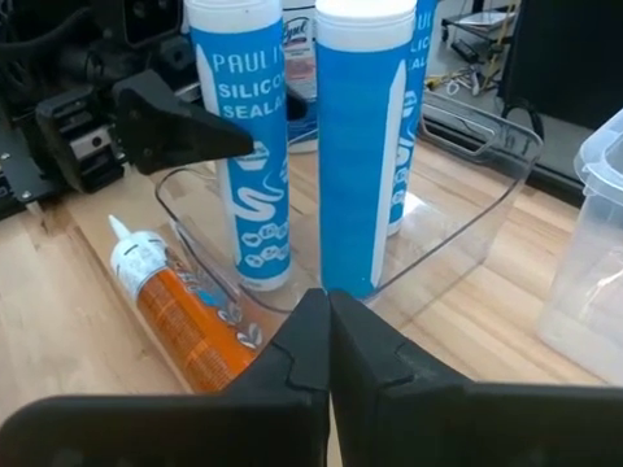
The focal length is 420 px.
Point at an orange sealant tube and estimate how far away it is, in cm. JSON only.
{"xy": [213, 357], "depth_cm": 26.1}
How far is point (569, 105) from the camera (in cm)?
202.3
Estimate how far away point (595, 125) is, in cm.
199.7
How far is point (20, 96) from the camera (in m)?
0.389
